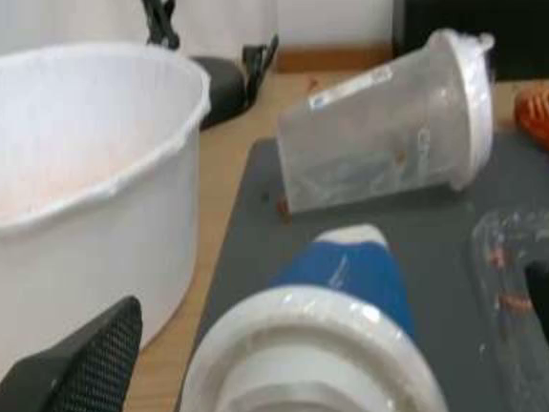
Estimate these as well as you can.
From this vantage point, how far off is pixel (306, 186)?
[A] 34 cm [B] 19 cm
A
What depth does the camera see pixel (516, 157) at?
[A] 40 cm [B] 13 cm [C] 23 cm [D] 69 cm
A
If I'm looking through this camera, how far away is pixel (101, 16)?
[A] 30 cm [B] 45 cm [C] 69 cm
C
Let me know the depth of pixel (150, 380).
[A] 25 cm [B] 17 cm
A
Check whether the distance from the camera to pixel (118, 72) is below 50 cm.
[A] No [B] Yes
B
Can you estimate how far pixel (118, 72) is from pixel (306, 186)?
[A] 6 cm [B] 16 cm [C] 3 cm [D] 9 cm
B
